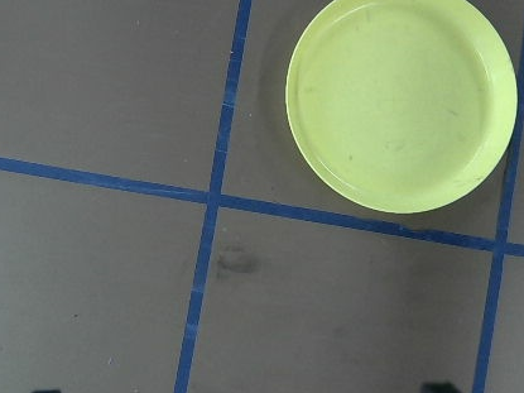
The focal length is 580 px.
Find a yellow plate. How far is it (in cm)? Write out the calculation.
Pixel: (402, 81)
Edge pixels: (320, 14), (484, 179)
Size in the image = √((484 − 320)² + (179 − 14)²) = 233 px
Physical size ≈ 18.3 cm
Depth = focal length × physical size / size in the image = 580 × 18.3 / 233 = 45.6 cm
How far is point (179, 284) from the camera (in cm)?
46.7
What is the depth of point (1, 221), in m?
0.465
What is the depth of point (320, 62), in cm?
47.2
